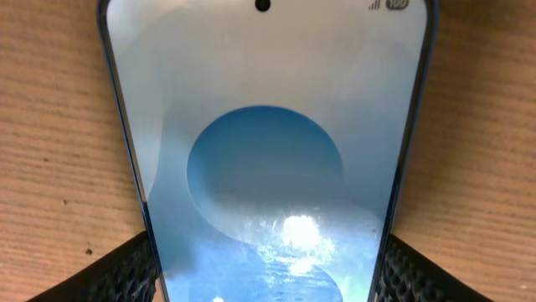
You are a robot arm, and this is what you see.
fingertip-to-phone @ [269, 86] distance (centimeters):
5.7
